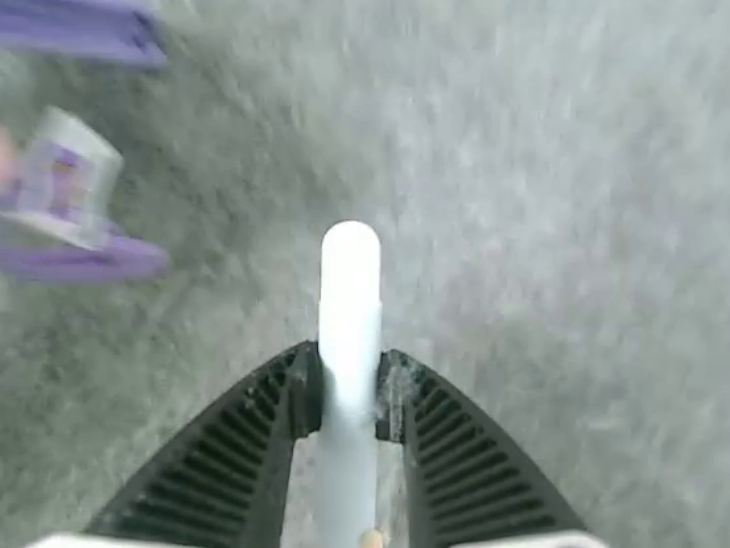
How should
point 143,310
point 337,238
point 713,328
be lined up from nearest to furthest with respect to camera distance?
point 337,238 → point 143,310 → point 713,328

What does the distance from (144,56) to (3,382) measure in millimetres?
137

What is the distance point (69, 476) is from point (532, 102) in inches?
9.65

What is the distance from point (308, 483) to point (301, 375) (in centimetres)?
13.1

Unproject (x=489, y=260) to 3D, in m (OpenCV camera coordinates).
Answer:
(0.054, -0.006, 0.257)

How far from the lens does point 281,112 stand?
25.8cm

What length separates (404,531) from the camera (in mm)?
231

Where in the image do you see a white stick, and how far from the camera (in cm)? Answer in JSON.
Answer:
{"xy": [347, 274], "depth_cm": 11.9}

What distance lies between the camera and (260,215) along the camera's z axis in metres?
0.249

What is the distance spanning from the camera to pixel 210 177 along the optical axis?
249 mm

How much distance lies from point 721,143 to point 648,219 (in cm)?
5.7

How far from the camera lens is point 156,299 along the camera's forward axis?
0.238 m

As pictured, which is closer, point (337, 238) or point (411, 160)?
point (337, 238)

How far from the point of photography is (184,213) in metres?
0.246

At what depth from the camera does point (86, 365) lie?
0.231 meters

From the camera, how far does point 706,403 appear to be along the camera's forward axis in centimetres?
25.5

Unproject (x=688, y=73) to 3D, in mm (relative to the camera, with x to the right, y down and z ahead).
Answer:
(158, -98, 285)

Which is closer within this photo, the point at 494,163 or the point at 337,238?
the point at 337,238
